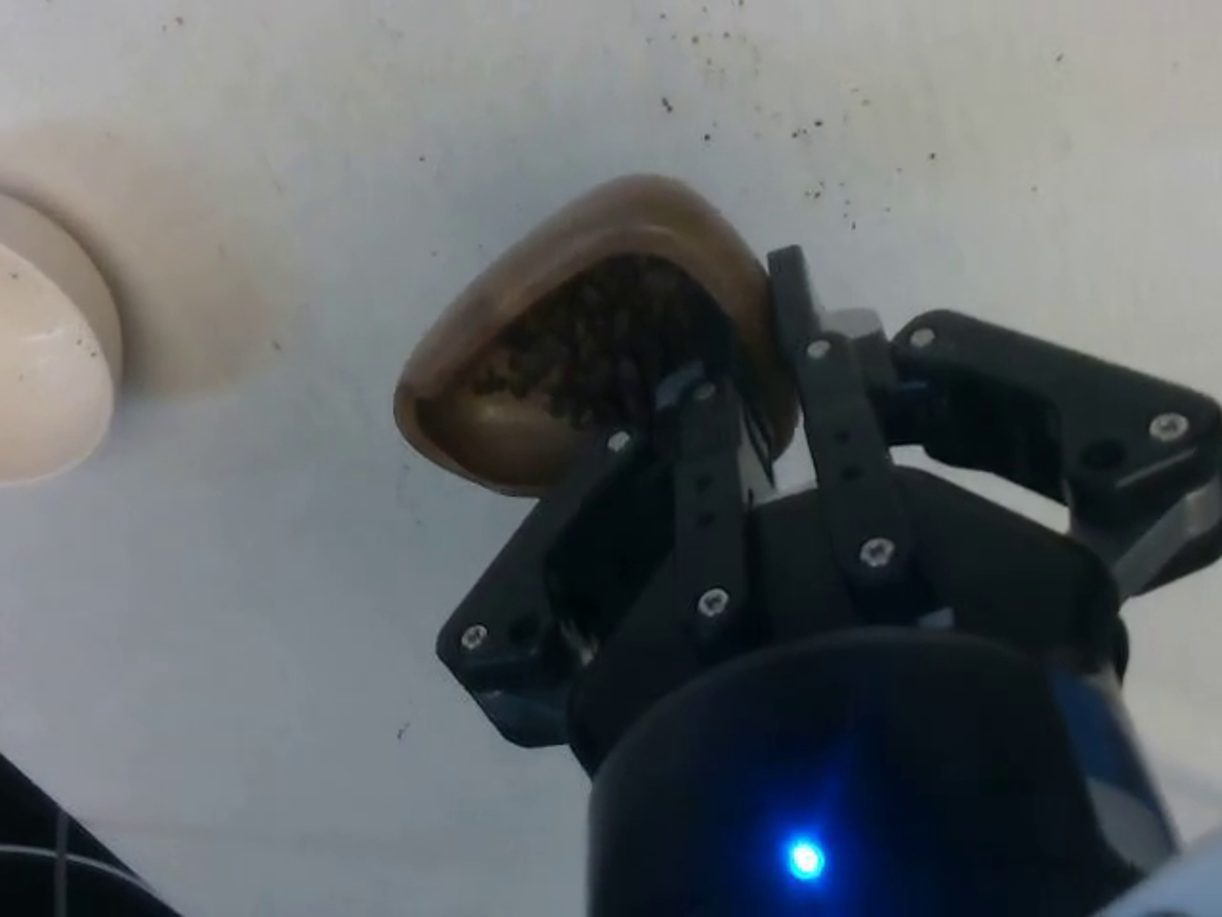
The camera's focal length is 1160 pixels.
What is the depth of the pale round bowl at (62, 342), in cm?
43.1
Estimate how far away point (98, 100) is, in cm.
39.8
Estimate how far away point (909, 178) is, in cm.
40.4
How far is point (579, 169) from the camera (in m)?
0.407
